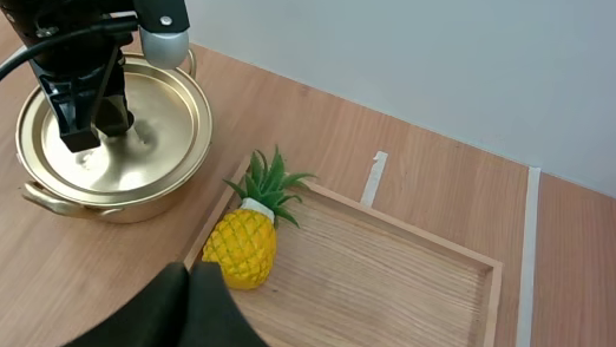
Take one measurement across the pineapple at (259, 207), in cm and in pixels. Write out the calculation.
Actual span: about 12.3 cm
Edge pixels: (234, 287), (278, 152)
Apparent span = sqrt((278 - 234)^2 + (287 - 152)^2) = 142 px
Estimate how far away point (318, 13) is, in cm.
47.4
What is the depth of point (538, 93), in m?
0.44
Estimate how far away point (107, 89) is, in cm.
33.5
